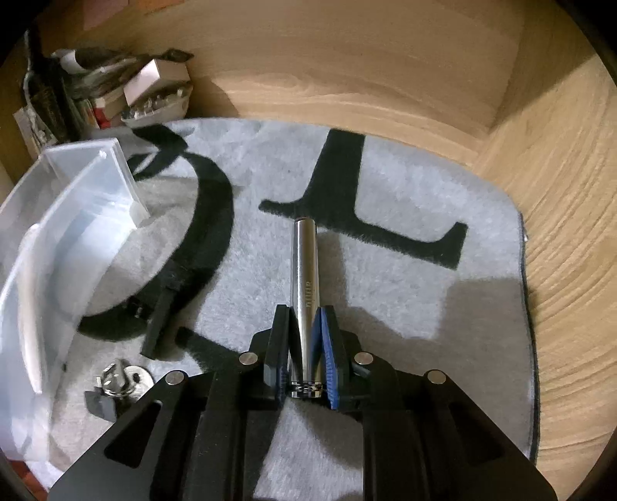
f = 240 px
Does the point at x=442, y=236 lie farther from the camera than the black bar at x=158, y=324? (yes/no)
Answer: yes
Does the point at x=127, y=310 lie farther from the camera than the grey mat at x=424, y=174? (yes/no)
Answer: no
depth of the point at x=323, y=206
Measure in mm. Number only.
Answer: 182
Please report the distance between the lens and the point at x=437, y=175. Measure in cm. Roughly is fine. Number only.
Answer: 20
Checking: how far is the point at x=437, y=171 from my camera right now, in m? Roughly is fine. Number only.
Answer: 0.20
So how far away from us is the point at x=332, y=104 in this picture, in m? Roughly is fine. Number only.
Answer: 0.26
